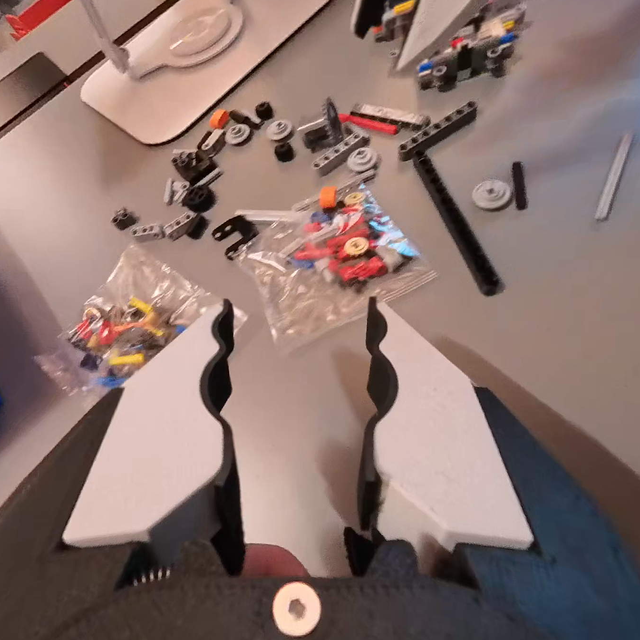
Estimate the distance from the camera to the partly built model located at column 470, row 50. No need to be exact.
256 mm
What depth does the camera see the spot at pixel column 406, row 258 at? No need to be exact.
217 mm
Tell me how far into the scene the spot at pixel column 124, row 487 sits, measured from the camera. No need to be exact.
65 mm
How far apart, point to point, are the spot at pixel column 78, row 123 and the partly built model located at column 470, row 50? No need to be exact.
340 mm
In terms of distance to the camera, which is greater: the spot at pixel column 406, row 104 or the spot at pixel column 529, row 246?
the spot at pixel column 406, row 104
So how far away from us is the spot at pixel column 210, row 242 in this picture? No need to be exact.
257 mm
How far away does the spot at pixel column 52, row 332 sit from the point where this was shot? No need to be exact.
251 mm
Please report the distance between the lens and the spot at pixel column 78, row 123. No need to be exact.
362 mm
